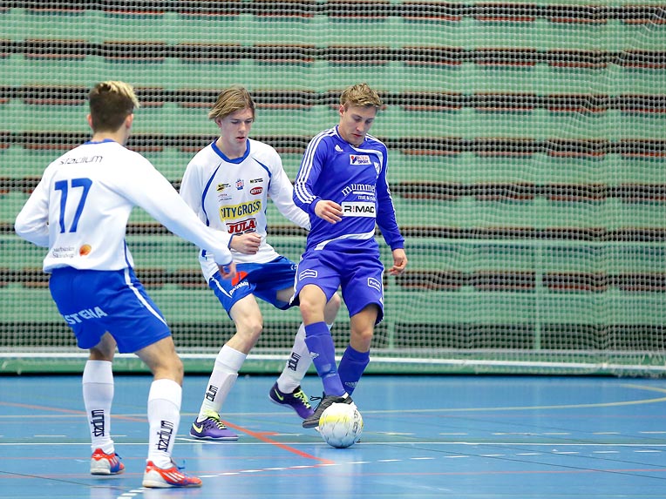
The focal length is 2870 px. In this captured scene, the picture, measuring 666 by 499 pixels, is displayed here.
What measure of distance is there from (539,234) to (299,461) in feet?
53.1

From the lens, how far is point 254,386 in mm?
26023

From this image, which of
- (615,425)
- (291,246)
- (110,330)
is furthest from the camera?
(291,246)

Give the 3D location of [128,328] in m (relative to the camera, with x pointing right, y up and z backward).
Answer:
(-0.90, -0.35, -12.60)

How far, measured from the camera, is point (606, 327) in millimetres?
30151

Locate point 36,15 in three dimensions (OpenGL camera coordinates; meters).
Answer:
(-3.10, 2.45, -29.98)

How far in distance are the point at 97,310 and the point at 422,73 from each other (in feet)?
60.8

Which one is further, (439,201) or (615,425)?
(439,201)

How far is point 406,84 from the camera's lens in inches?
1217

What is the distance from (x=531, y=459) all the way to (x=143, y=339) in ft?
10.7

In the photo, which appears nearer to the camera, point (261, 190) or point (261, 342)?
point (261, 190)

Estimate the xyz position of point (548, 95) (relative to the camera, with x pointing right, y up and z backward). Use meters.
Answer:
(2.32, 1.66, -30.90)

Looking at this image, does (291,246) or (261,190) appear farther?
(291,246)

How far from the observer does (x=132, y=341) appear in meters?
12.6

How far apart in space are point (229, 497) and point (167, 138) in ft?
60.4

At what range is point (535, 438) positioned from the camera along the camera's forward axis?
17503 millimetres

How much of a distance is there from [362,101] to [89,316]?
16.0ft

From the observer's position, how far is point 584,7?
31.0 meters

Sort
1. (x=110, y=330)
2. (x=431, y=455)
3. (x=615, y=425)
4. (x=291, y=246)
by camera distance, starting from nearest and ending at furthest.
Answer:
(x=110, y=330) < (x=431, y=455) < (x=615, y=425) < (x=291, y=246)

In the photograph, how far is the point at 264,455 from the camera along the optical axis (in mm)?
15310

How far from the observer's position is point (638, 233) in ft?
100

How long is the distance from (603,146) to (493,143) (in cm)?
118

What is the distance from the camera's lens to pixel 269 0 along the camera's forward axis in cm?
3058
